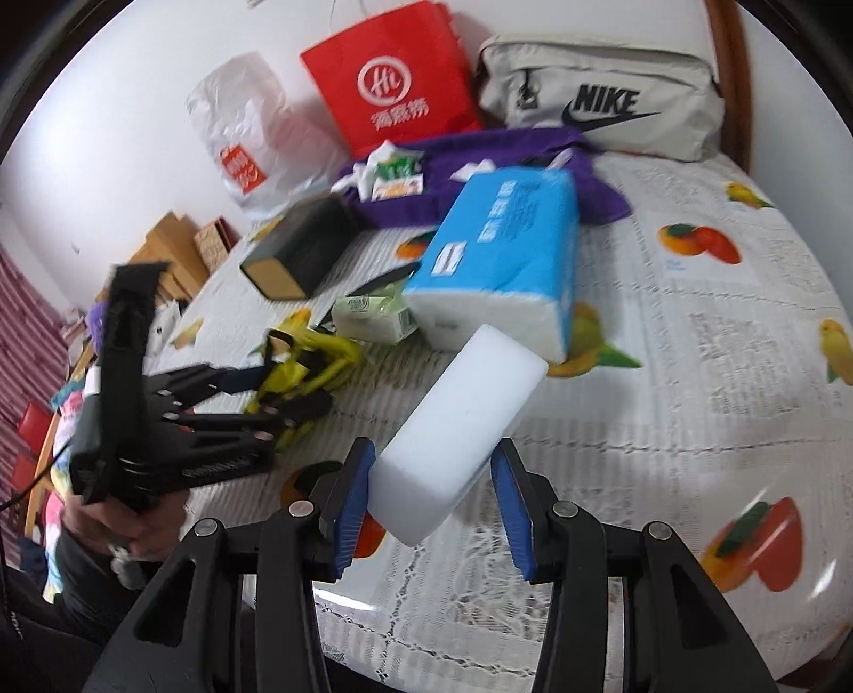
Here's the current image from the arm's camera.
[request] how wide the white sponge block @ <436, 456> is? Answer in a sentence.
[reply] I'd say 3.0 centimeters.
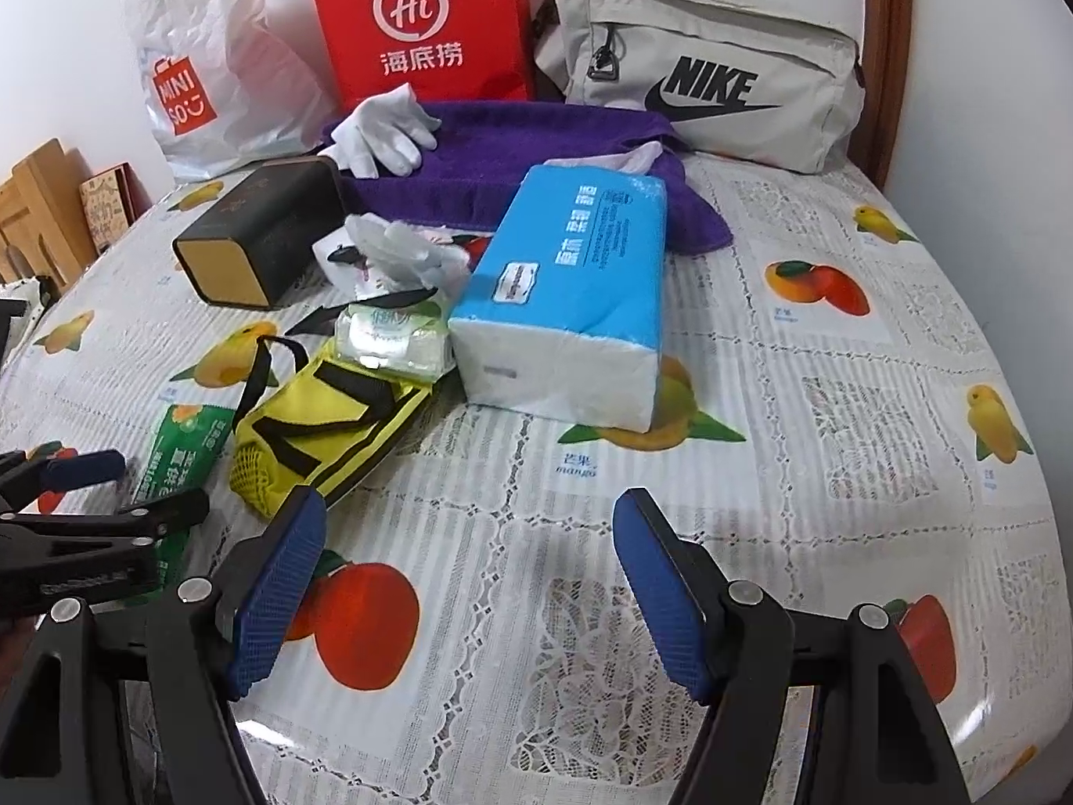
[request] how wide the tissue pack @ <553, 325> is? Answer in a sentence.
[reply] I'd say 8.2 centimeters.
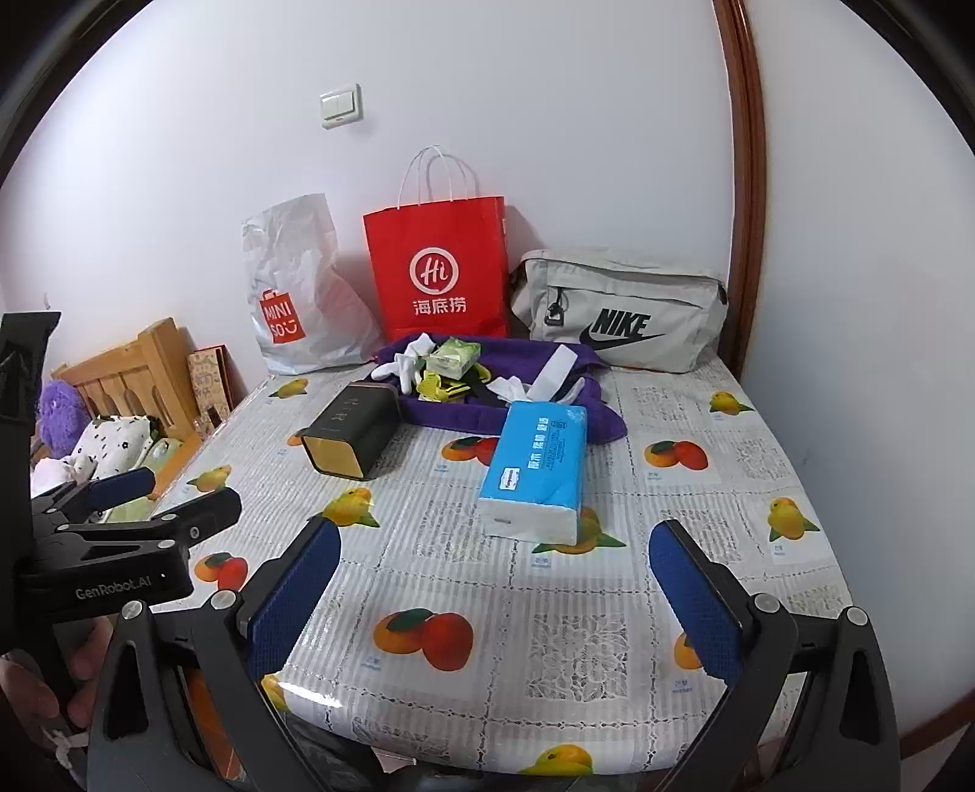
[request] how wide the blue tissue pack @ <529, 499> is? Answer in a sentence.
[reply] I'd say 8.6 centimeters.
